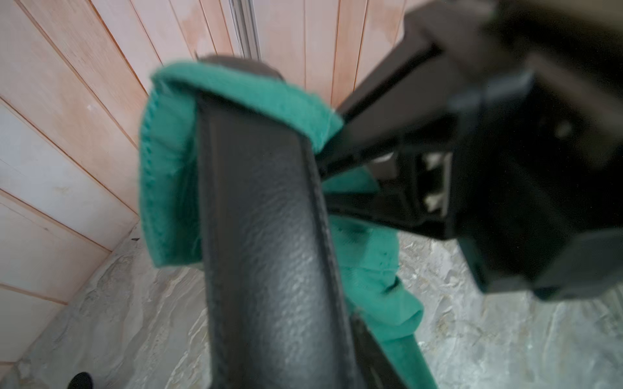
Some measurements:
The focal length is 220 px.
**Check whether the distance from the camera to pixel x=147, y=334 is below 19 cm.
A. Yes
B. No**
B.

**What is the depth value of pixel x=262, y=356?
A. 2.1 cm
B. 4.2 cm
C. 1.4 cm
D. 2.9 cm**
B.

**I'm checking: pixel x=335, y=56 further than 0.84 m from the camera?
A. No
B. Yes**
A.

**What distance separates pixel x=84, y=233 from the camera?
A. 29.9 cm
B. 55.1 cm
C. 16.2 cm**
A.

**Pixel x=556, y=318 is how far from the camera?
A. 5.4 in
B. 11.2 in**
B.

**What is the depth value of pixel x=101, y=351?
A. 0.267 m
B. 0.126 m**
A.

